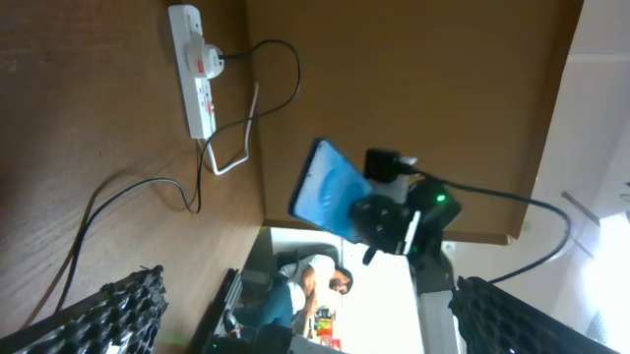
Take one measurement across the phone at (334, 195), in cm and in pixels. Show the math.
Real size ≈ 7.3 cm
Edges: (321, 228), (348, 160)
Size in the image = √((348 − 321)² + (228 − 160)²) = 73 px
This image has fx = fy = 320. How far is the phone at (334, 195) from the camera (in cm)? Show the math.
Distance = focal length × real size ÷ size in the image = 320 × 7.3 ÷ 73 = 32.0 cm
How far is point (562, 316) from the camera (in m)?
2.772
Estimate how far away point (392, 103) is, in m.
0.865
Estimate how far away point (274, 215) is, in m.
1.056
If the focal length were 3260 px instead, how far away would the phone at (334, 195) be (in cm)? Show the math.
Distance = focal length × real size ÷ size in the image = 3260 × 7.3 ÷ 73 = 326.0 cm
